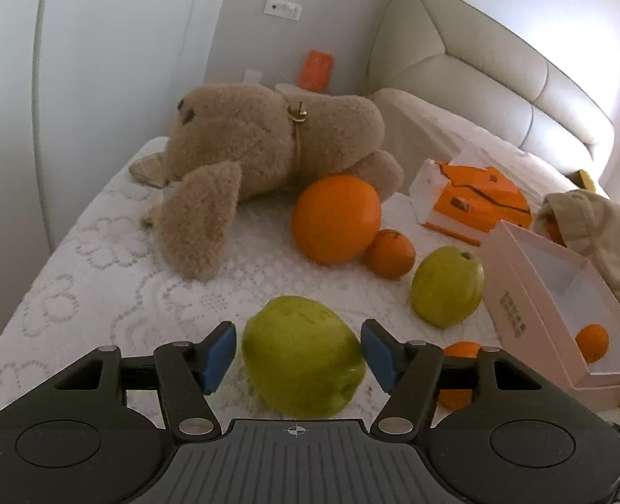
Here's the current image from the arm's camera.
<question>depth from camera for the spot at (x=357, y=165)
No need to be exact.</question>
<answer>285 millimeters</answer>
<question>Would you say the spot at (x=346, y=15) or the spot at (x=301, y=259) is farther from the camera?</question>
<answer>The spot at (x=346, y=15)</answer>
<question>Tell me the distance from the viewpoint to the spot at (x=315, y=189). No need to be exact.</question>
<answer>252 millimeters</answer>
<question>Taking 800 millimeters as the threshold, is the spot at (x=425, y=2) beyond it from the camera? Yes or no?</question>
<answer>Yes</answer>
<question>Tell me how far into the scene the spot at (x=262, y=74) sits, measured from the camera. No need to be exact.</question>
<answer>1442 millimeters</answer>
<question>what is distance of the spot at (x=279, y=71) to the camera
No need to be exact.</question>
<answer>1436 millimeters</answer>
